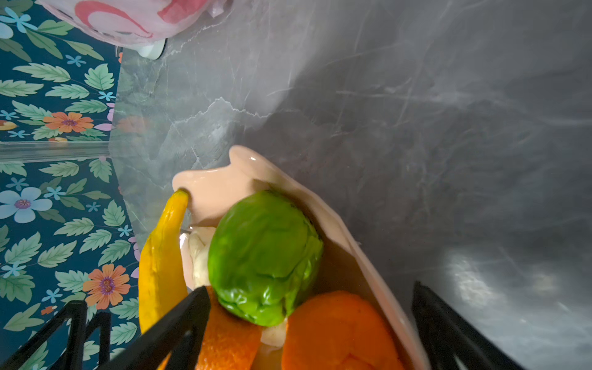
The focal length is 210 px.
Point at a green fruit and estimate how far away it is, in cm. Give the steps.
Pixel: (266, 247)
Endpoints: (216, 229), (311, 287)
Span in pixels = sqrt((311 - 216)^2 + (287 - 229)^2) = 111 px
Actual span: about 6.0 cm
Depth = focal length * actual span / span in pixels = 210 * 6.0 / 111 = 11.4 cm
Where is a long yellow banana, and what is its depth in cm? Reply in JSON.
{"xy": [161, 261], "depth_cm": 14.6}
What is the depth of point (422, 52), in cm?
11.1
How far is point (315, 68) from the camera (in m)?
0.15
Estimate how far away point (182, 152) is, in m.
0.31
